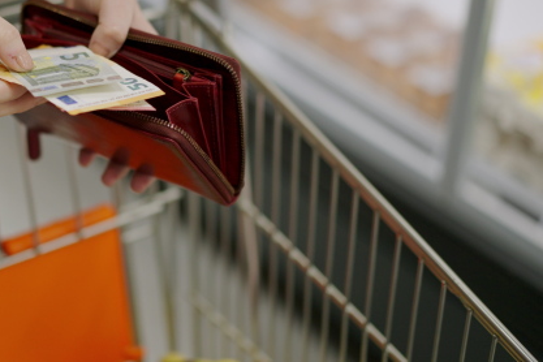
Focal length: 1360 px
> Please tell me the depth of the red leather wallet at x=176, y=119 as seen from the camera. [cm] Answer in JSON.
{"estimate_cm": 91.4}
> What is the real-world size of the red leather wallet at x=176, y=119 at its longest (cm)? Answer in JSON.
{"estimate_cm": 17.5}
